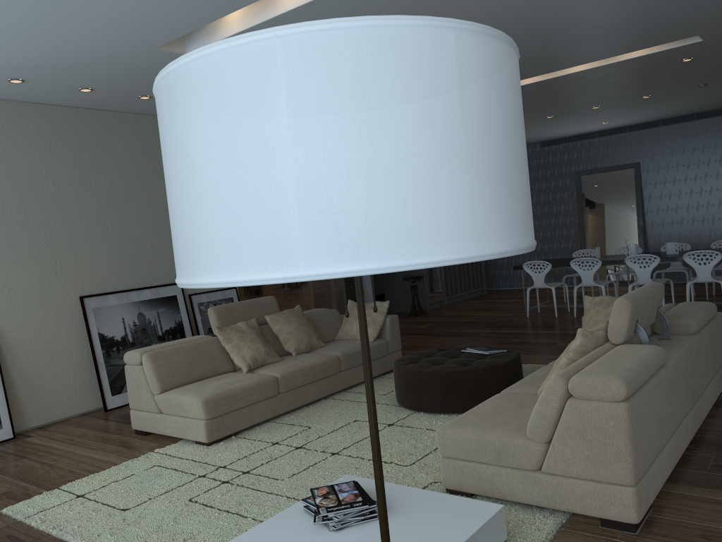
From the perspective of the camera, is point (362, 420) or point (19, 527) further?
point (362, 420)

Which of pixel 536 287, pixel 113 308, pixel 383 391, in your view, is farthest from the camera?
pixel 536 287

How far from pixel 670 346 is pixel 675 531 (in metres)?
1.28

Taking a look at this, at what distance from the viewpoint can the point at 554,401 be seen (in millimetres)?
2881

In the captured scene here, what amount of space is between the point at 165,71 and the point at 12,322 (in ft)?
17.8

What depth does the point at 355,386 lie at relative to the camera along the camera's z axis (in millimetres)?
5958

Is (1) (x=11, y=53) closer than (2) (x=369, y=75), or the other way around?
(2) (x=369, y=75)

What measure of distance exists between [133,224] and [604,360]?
514 cm

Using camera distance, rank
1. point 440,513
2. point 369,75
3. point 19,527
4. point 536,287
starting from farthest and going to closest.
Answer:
1. point 536,287
2. point 19,527
3. point 440,513
4. point 369,75

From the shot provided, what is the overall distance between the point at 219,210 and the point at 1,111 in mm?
5717

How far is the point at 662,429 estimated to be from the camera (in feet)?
10.2

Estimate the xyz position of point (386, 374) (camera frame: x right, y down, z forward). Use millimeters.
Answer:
(259, 1041, 6300)

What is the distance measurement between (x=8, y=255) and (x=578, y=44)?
18.2ft

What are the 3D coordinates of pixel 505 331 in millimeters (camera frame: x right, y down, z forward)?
(1910, 795, 8244)

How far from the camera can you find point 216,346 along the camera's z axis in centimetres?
541

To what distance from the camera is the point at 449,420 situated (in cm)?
459

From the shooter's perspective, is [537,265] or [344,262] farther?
[537,265]

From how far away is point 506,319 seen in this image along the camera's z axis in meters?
9.27

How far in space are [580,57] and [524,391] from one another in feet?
13.1

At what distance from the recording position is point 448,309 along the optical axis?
11130mm

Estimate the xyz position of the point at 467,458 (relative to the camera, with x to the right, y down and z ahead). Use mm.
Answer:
(546, 963, 3217)

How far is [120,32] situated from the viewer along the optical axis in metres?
4.32

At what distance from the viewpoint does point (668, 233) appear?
37.7ft
